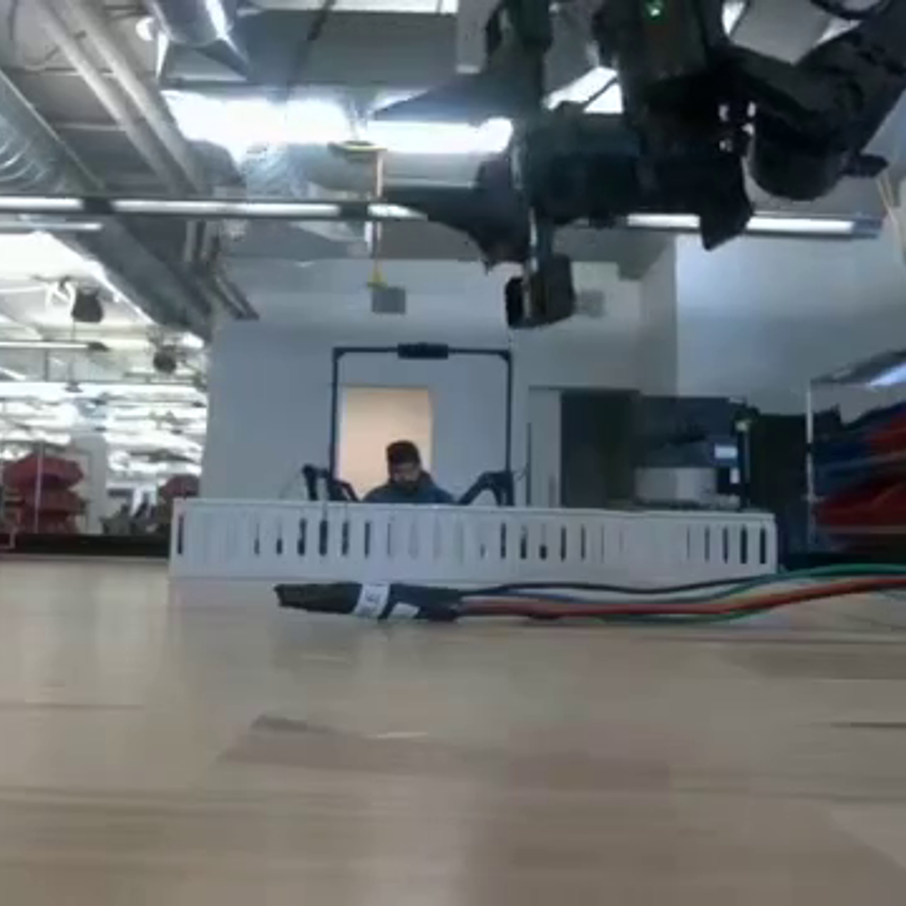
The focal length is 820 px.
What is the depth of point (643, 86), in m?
0.48
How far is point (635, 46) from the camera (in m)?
0.48
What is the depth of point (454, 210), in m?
0.43
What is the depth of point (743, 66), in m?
0.45
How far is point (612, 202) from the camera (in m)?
0.46
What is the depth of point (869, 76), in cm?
43.0
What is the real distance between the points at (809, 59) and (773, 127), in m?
0.04
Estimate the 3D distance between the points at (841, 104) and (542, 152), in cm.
15.6
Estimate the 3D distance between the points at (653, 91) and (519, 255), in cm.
13.3
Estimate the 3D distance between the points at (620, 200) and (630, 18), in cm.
11.6
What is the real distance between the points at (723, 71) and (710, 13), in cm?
4.6
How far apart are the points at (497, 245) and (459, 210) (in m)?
0.04
